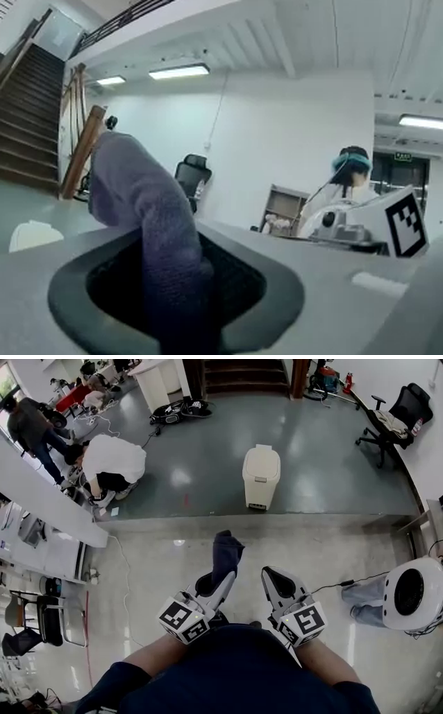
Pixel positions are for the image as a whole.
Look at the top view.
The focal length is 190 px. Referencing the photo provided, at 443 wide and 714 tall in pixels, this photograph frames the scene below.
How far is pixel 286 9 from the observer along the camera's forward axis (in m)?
1.418

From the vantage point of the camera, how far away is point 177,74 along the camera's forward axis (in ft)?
8.201

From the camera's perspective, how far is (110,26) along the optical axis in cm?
310.6

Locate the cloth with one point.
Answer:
(156, 237)

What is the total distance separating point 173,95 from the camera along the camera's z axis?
320.7 cm

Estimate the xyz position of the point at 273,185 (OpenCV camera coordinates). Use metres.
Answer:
(0.556, 0.096, 2.125)

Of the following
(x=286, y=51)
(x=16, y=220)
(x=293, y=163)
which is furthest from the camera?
(x=293, y=163)

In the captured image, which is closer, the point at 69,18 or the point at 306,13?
the point at 306,13

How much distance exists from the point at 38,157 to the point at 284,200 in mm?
3083

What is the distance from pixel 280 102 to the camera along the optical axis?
91.69 inches

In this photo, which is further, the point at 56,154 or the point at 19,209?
the point at 56,154

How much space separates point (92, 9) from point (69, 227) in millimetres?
6958

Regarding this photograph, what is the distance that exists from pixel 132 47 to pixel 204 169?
207.4 centimetres

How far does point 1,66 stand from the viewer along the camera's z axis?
133.8 centimetres

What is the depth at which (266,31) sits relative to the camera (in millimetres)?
1790

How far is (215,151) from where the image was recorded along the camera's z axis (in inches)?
103.47

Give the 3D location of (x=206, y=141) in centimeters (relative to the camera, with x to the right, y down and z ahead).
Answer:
(-21.1, -51.4, 272.6)

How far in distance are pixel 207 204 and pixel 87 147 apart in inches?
66.85
